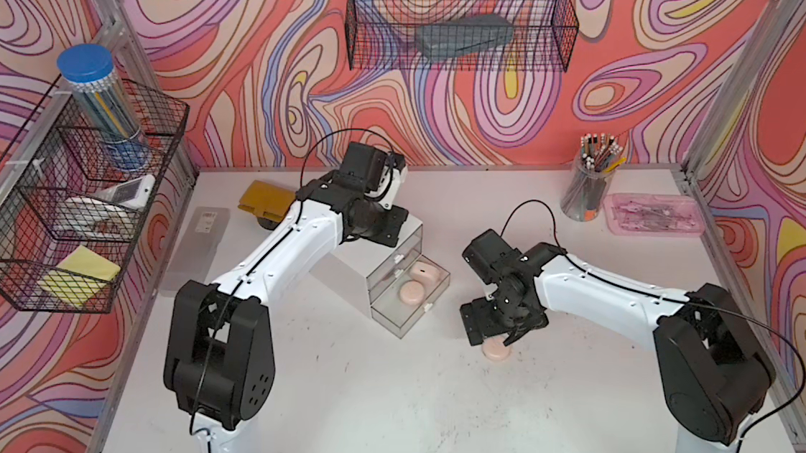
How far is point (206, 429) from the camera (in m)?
0.54
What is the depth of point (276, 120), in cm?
116.5
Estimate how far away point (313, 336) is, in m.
0.96
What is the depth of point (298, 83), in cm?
109.7
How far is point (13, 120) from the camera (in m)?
0.72
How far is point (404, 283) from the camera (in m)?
1.01
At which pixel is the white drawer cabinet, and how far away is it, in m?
(358, 265), 0.882 m
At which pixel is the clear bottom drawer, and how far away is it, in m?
(401, 292), 0.997 m
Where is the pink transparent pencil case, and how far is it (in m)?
(626, 214), 1.139 m
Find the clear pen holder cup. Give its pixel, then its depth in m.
(590, 178), 1.055 m
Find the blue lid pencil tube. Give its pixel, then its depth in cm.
(89, 70), 70.9 cm
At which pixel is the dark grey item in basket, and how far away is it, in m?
(461, 34), 0.900 m
